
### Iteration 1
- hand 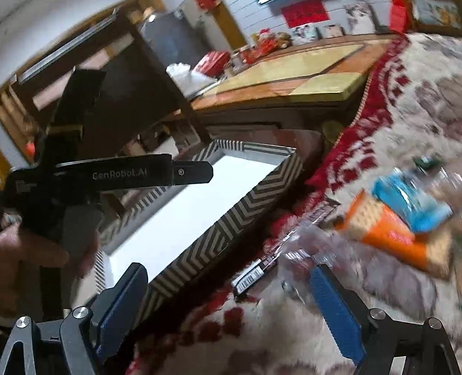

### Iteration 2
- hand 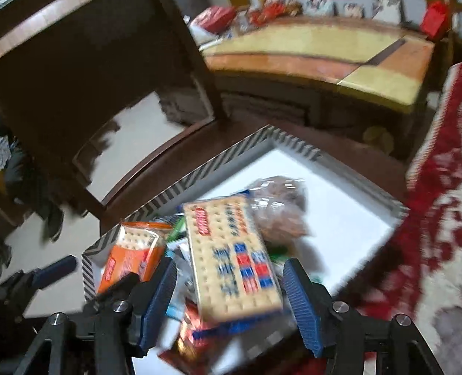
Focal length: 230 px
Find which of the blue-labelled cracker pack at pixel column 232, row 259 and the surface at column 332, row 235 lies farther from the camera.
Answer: The surface at column 332, row 235, it's more distant.
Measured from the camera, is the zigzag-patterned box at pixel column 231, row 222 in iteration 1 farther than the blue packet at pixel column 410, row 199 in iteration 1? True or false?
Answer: True
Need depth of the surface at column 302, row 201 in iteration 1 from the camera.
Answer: Estimated at 28.9 centimetres.
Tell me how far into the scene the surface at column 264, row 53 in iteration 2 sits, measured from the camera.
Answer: The depth is 67.8 centimetres.
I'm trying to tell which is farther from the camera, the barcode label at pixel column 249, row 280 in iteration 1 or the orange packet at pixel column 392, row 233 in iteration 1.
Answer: That's the barcode label.
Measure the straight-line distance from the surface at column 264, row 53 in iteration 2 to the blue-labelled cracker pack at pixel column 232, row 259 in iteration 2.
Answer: ~73.8 centimetres
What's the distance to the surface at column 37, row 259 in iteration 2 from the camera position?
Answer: Somewhere near 103.3 centimetres.
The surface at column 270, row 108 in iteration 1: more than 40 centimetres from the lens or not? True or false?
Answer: True
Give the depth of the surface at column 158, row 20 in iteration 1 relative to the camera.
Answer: The camera is 231.2 centimetres from the surface at column 158, row 20 in iteration 1.
